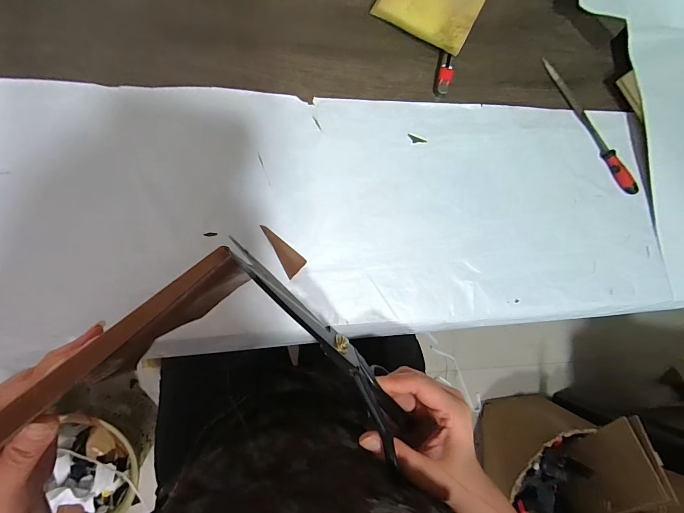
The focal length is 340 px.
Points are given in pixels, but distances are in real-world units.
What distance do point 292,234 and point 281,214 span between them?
0.02m

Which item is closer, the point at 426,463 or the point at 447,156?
the point at 426,463

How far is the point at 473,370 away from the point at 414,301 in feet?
2.92

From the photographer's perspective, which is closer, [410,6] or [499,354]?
[410,6]

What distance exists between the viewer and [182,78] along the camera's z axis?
349 mm

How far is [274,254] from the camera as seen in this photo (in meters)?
0.35

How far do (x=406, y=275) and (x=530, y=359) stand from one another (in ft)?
3.40

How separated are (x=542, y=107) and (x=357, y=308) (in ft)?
1.07

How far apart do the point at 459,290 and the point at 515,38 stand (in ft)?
1.03

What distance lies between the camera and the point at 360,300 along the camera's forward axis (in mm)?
366

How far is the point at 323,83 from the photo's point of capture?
37.3cm

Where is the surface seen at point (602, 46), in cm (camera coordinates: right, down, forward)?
(31.9, -25.7, 42.1)

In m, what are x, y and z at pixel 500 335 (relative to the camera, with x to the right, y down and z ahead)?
(0.524, 0.261, 1.140)

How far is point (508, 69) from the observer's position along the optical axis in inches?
16.38

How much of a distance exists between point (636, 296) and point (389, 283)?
31.2 centimetres

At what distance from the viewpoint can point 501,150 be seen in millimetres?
399

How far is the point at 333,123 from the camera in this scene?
0.37 metres

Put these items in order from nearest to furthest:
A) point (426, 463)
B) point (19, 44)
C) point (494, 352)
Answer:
point (426, 463)
point (19, 44)
point (494, 352)

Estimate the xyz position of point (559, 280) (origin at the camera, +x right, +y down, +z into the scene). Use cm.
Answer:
(25.8, 2.8, 40.8)

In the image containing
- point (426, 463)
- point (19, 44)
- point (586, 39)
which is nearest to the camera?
point (426, 463)

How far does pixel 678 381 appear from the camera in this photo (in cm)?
118.7

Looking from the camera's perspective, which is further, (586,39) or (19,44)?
(586,39)

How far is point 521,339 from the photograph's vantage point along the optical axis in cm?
115.9
